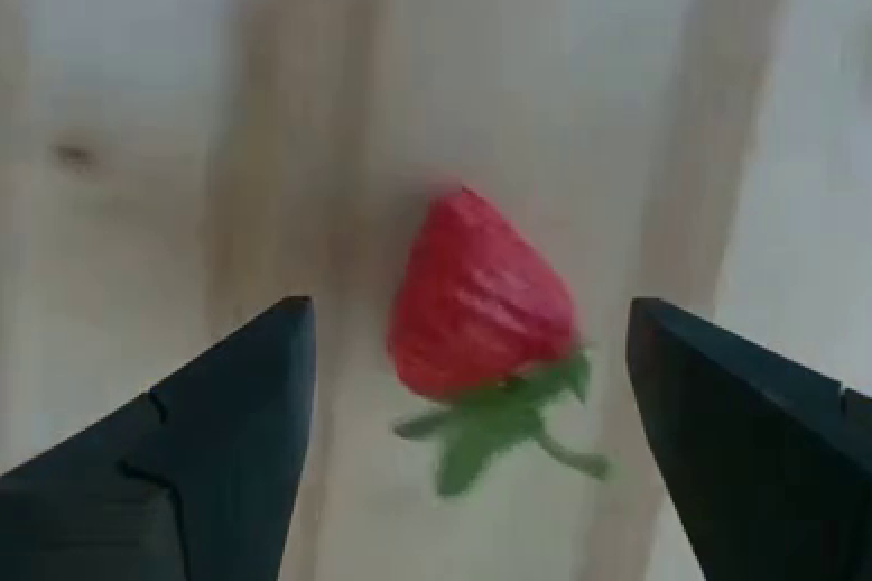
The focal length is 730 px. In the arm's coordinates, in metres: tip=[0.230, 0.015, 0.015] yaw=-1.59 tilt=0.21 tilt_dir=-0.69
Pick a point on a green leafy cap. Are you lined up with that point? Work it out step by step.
Green leafy cap: at (494, 420)
Going straight down, the gripper lands at: (481, 308)
Offset right in the image ≈ 0.003 m
Offset up in the image ≈ -0.023 m
Image right, in the arm's axes = (cos(yaw), sin(yaw)) = (cos(-1.59), sin(-1.59)) = (-0.019, -1.000)
Image up, in the arm's axes = (-sin(yaw), cos(yaw)) = (1.000, -0.019)
Move = offset right × image right + offset up × image up = 0.003 × (-0.019, -1.000) + (-0.023) × (1.000, -0.019) = (-0.023, -0.003) m
Goal = tip + move = (0.230, 0.015) + (-0.023, -0.003) = (0.207, 0.012) m
Distance to move = √((-0.023)² + (-0.003)²) = 0.023 m
Lined up (within 0.02 m)? 0.023 ≥ 0.02, so no
